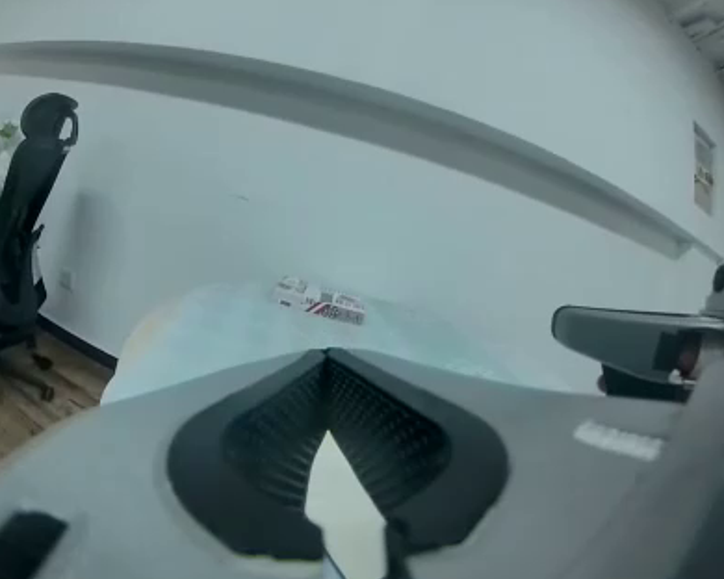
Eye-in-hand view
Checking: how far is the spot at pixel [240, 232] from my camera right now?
About 99.2 cm.
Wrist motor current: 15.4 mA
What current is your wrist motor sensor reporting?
15.4 mA
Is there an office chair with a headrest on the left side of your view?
Yes, there is.
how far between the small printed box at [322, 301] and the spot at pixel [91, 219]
About 113.2 cm.
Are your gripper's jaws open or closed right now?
They look closed at the tips.
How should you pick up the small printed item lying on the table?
Grip it gently across its narrow side.
